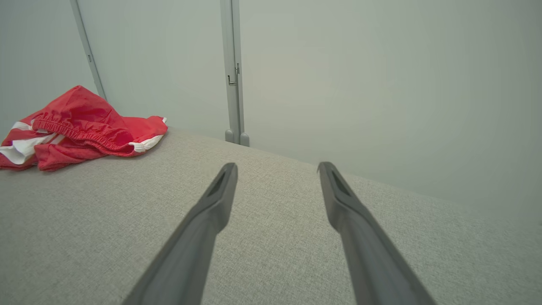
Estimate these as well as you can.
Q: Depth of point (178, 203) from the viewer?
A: Estimated at 26.8 centimeters.
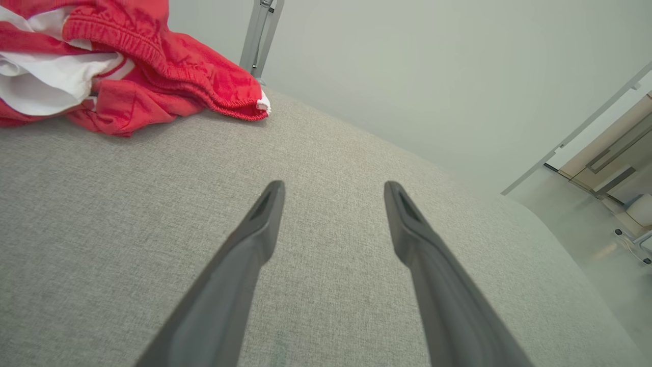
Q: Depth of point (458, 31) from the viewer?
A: Estimated at 59.4 centimeters.
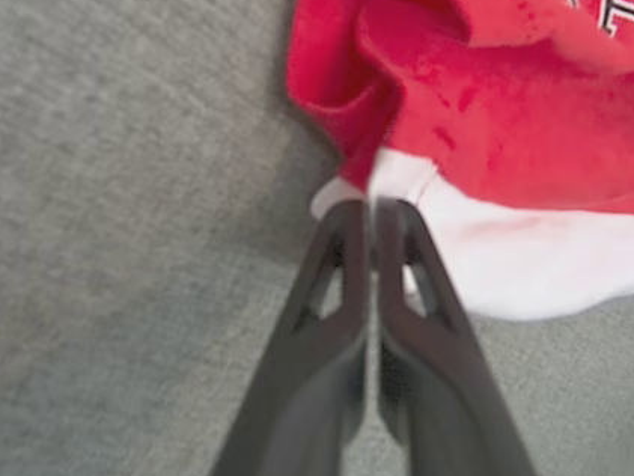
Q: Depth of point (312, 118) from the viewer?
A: Estimated at 10.8 centimeters.
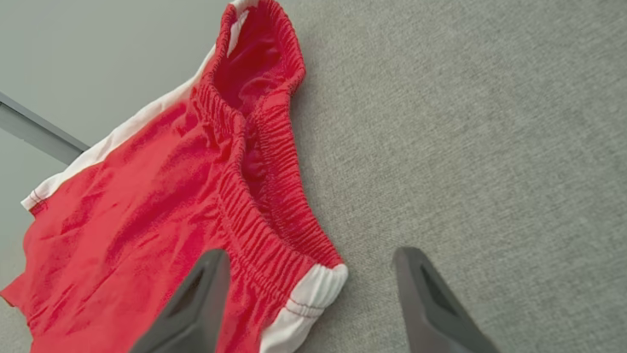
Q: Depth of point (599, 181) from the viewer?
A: Estimated at 12.4 centimeters.
